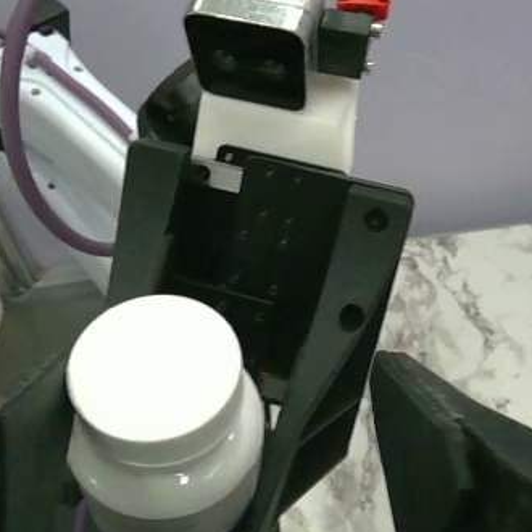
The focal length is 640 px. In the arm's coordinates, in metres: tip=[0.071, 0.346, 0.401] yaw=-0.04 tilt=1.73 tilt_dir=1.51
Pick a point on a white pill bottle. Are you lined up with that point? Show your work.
White pill bottle: pixel (171, 418)
Where the gripper would land if it went straight down: (225, 362)
Offset right in the picture ≈ -0.010 m
Offset up in the picture ≈ -0.018 m
Picture right, in the arm's axes = (cos(yaw), sin(yaw)) = (cos(-0.04), sin(-0.04)) = (0.999, -0.040)
Picture up, in the arm's axes = (-sin(yaw), cos(yaw)) = (0.040, 0.999)
Move = offset right × picture right + offset up × picture up = -0.010 × (0.999, -0.040) + (-0.018) × (0.040, 0.999) = (-0.011, -0.018) m
Target = tip + move = (0.071, 0.346) + (-0.011, -0.018) = (0.060, 0.328) m
Distance to move = √((-0.011)² + (-0.018)²) = 0.021 m
Lined up (within 0.02 m)? 0.021 ≥ 0.02, so no
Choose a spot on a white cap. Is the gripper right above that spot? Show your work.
White cap: pixel (157, 366)
Where the gripper would land if it went straight down: (225, 362)
Offset right in the picture ≈ -0.014 m
Offset up in the picture ≈ -0.007 m
Picture right, in the arm's axes = (cos(yaw), sin(yaw)) = (cos(-0.04), sin(-0.04)) = (0.999, -0.040)
Picture up, in the arm's axes = (-sin(yaw), cos(yaw)) = (0.040, 0.999)
Move = offset right × picture right + offset up × picture up = -0.014 × (0.999, -0.040) + (-0.007) × (0.040, 0.999) = (-0.014, -0.006) m
Target = tip + move = (0.071, 0.346) + (-0.014, -0.006) = (0.057, 0.340) m
Distance to move = √((-0.014)² + (-0.006)²) = 0.015 m
Lined up (within 0.02 m)? 0.015 < 0.02, so yes
